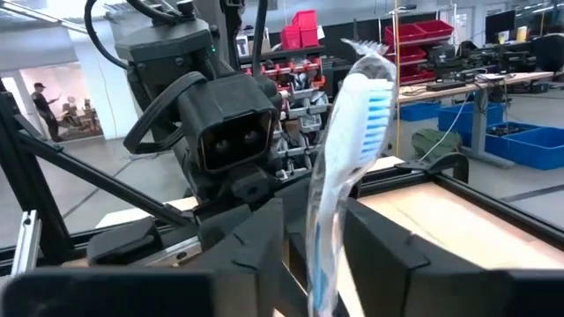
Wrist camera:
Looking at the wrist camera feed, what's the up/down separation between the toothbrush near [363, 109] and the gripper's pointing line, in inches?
I'd say 1.6 inches up.
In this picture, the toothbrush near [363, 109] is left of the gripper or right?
Right, no doubt.
